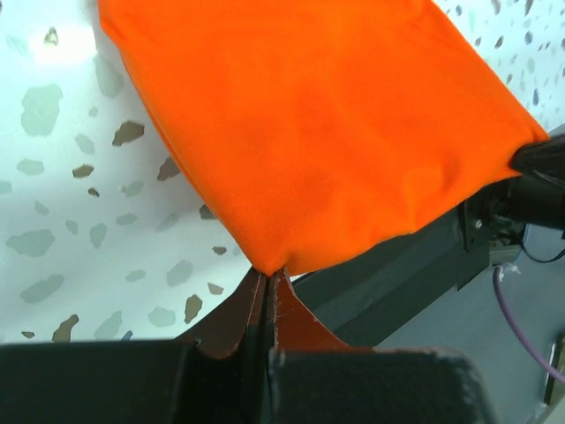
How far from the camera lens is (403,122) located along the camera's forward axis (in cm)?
21.3

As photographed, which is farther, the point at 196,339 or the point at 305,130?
the point at 305,130

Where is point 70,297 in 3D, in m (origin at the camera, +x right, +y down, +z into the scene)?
(-0.123, 0.047, 0.193)

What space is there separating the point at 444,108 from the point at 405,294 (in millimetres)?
201

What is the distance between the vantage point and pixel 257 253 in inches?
5.61

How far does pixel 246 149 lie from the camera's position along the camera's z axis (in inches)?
7.25

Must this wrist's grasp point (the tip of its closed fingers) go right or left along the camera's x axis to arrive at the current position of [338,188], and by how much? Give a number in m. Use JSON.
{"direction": "right", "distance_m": 0.035}

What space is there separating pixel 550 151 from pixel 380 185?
0.345ft

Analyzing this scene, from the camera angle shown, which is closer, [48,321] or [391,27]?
[48,321]

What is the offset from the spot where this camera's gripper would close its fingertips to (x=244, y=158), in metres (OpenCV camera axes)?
(-0.015, -0.054, 0.032)

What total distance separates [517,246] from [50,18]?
0.52 m

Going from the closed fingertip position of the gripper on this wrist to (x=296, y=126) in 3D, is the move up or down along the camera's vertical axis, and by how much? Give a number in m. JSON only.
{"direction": "up", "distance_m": 0.076}

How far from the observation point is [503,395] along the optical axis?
0.54 meters

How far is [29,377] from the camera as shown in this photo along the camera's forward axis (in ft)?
0.10

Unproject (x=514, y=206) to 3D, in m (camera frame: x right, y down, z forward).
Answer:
(0.256, -0.010, 0.386)

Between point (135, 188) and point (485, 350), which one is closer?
point (135, 188)

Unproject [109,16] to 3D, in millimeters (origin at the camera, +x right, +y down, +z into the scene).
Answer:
(-89, -99, 169)

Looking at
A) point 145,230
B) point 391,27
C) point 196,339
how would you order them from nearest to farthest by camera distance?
point 196,339 → point 145,230 → point 391,27

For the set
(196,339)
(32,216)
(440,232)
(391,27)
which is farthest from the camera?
(440,232)

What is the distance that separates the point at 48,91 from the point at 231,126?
0.09m

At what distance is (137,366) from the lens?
3.2cm

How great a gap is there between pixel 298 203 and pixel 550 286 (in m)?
0.59

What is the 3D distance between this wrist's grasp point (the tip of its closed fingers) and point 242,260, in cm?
10.3

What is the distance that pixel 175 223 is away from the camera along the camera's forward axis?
21.6 cm

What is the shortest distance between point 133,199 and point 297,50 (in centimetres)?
13.7

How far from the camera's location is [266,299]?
10.3 cm

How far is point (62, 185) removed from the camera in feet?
0.59
